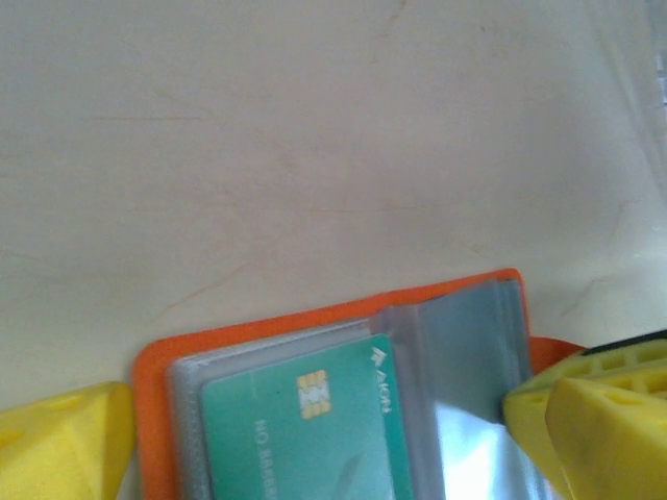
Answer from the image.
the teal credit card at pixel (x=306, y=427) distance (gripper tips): 1.7 centimetres
